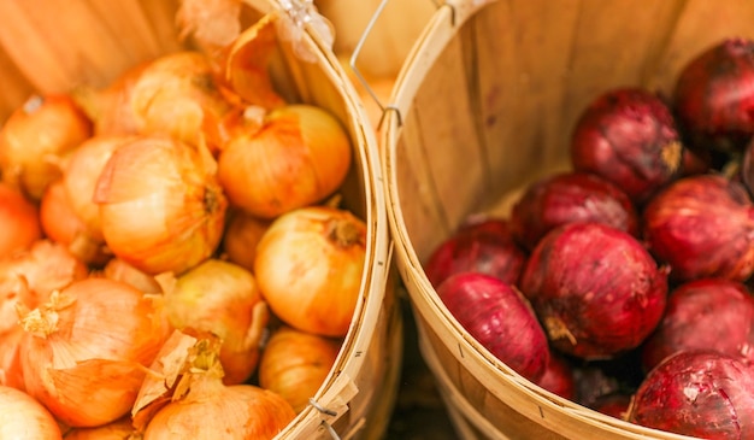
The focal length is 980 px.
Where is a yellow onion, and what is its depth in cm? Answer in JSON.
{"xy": [90, 350], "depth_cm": 50.3}
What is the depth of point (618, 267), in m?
0.53
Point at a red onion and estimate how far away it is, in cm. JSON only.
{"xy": [594, 289], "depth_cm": 52.6}
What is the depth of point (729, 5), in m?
0.64
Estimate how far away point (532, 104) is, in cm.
69.4
